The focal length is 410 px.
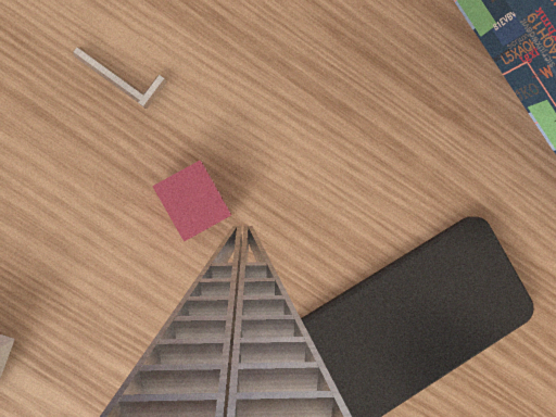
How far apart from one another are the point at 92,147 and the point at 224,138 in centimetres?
7.1

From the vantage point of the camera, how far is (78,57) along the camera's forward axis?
21.9 cm

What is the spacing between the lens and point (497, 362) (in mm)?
242

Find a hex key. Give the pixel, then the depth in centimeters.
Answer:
(119, 80), 22.0 centimeters

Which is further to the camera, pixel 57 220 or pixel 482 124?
pixel 482 124

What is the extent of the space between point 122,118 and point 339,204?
0.423ft

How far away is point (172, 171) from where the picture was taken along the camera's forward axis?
227 millimetres

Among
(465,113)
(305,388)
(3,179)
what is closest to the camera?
(305,388)

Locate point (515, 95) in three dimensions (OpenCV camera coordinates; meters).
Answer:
(0.141, -0.067, 0.244)

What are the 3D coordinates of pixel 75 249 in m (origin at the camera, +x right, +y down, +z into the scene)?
(-0.109, 0.022, 0.222)

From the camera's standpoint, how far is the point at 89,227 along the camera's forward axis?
22.3cm

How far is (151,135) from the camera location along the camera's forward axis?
8.90 inches

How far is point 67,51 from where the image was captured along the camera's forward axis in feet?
0.73

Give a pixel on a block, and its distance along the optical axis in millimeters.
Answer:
(192, 200), 209 millimeters

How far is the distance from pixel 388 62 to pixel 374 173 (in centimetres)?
6.5

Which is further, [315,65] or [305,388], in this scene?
[315,65]

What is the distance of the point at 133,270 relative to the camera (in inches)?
8.84

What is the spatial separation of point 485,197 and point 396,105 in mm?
75

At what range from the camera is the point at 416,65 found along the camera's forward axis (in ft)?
0.79

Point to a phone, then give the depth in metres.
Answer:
(419, 317), 0.230 metres
